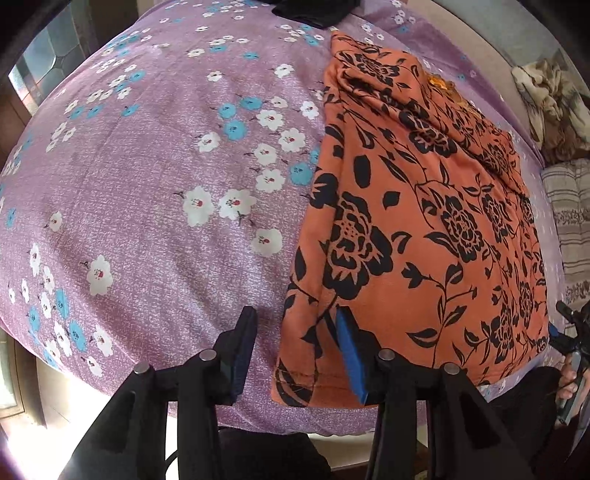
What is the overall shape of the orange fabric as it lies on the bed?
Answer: The orange fabric is roughly rectangular as it lies on the bed.
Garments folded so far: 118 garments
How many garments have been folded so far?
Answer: So far, 118 garments have been folded.
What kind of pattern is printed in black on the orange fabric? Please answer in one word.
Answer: Floral
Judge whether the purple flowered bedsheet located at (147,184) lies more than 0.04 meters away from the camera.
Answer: Yep
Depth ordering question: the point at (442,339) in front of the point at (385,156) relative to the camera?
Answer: Yep
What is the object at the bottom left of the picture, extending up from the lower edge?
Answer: A black robotic gripper
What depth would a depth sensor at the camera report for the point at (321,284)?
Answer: The range from the camera to the point at (321,284) is 0.098 meters.
